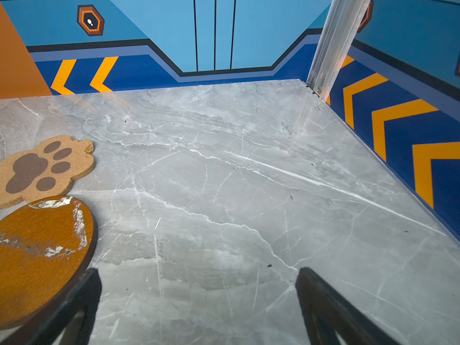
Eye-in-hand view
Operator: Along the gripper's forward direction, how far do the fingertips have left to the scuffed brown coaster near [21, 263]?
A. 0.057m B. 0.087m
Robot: A
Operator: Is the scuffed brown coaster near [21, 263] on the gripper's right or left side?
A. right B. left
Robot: B
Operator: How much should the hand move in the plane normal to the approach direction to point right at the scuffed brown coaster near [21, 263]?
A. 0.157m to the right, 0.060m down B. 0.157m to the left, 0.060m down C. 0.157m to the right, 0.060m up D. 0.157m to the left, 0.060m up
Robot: B
